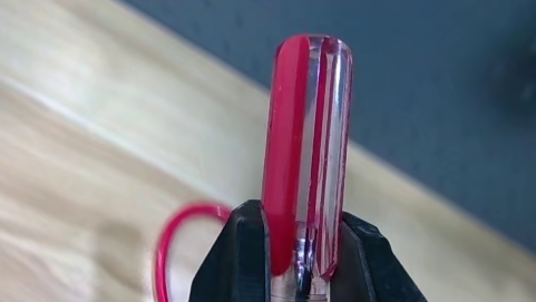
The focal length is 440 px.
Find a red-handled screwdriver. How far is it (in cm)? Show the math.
Location: (304, 153)
Edge pixels: (262, 193), (342, 199)
Apparent span = √((342 − 262)² + (199 − 193)²) = 80 px
Actual span ≈ 2.2 cm
Distance = focal length × actual span ÷ apparent span = 440 × 2.2 ÷ 80 = 12.1 cm
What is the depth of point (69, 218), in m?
0.231
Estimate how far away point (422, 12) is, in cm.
24.3
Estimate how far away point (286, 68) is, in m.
0.122
